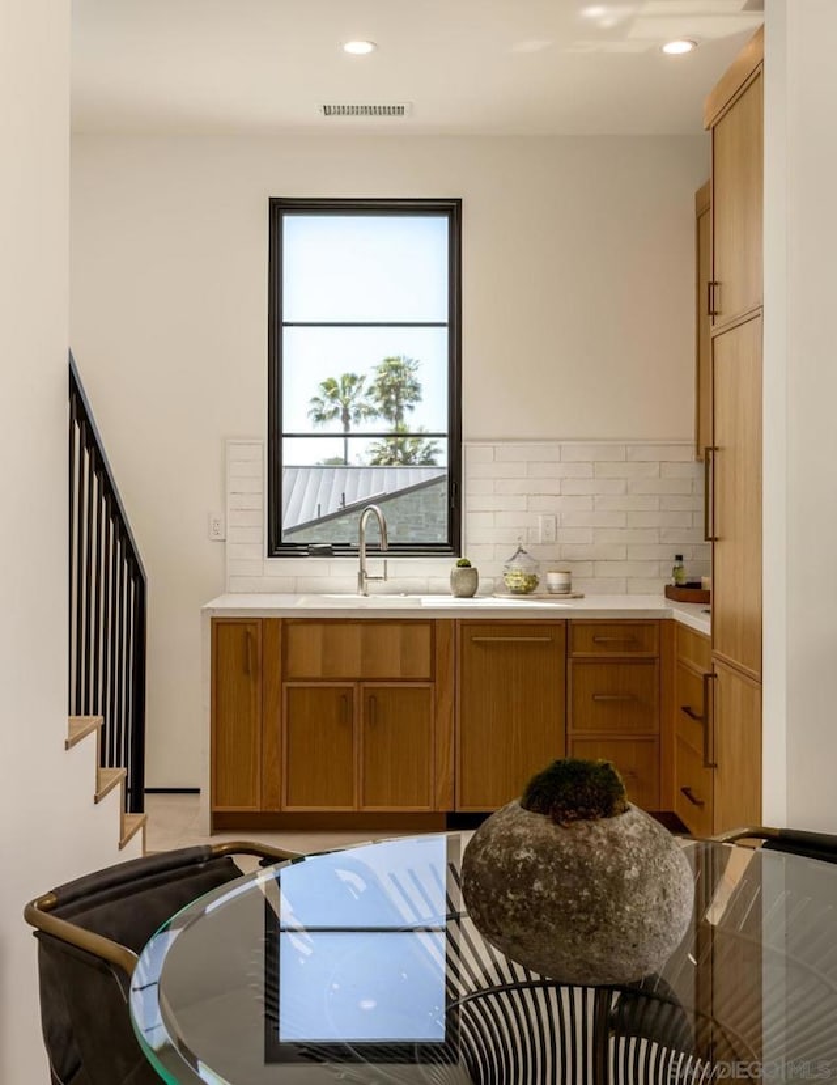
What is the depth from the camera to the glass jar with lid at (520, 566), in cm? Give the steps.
Edges: (520, 543), (520, 596)
Physical span parallel to the image plane ≈ 23.0 cm
Span in the image = 596 − 543 = 53 px
Focal length ≈ 1050 px
Depth = focal length × physical span / span in the image = 1050 × 23.0 / 53 = 455.7 cm
